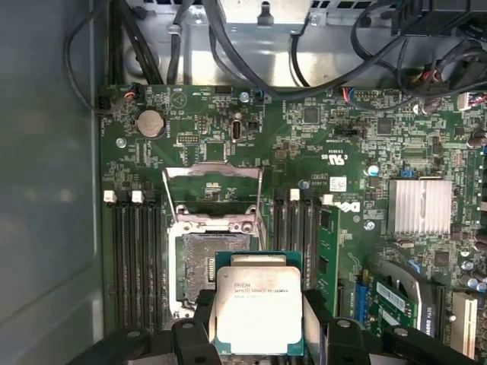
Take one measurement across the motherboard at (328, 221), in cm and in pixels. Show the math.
Actual span ≈ 30.4 cm
Endpoints: (102, 208), (481, 231)
Span in pixels = √((481 - 102)² + (231 - 208)²) = 380 px
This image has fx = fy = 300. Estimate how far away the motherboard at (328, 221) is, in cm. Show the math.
Distance = focal length · actual span / span in pixels = 300 · 30.4 / 380 = 24.0 cm
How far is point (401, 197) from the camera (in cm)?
22.7
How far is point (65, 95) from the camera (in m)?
0.189
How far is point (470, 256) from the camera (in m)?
0.244
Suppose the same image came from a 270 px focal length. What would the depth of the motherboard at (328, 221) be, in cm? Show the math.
Distance = focal length · actual span / span in pixels = 270 · 30.4 / 380 = 21.6 cm
